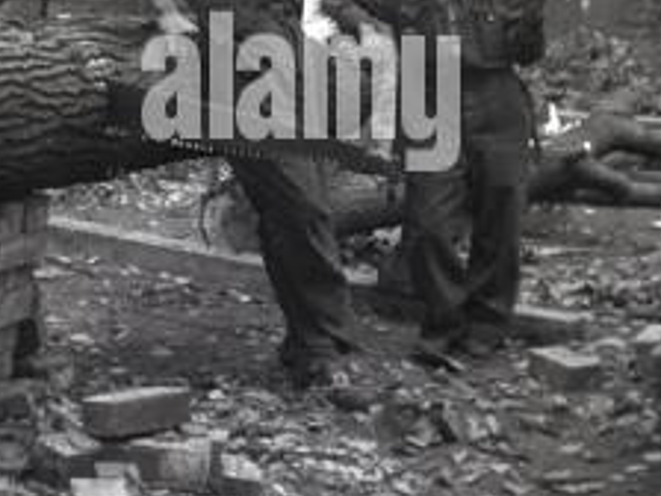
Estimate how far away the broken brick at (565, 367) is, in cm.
564.1
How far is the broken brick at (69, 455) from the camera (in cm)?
416.8
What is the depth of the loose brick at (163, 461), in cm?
424.2
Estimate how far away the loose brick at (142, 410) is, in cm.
451.4
